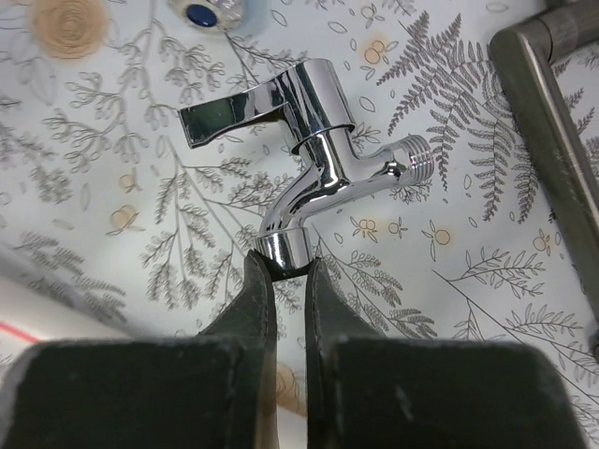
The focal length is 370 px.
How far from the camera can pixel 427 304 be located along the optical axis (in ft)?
0.65

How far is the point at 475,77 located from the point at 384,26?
5.8 cm

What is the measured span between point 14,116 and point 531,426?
24.2 centimetres

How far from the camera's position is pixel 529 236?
0.662ft

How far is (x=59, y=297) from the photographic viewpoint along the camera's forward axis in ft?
0.62

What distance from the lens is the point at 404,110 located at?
19.9cm

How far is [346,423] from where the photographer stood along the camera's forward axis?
0.03m

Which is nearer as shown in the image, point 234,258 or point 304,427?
point 304,427

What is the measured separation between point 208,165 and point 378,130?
9.3 centimetres

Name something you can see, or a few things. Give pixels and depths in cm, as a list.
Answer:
- dark grey bar (543,112): 18.1 cm
- shiny silver faucet (309,150): 14.3 cm

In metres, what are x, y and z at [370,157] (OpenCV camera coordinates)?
(0.029, -0.027, 0.146)

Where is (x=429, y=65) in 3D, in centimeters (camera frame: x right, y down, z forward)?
(7.2, -8.8, 20.0)

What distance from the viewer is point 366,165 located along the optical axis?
0.471 feet

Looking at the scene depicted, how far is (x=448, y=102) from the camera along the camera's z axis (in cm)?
20.0

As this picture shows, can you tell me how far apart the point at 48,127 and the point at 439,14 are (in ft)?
0.72

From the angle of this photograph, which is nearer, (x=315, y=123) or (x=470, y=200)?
(x=315, y=123)

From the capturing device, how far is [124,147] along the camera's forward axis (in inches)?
7.55

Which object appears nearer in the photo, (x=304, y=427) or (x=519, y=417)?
(x=519, y=417)
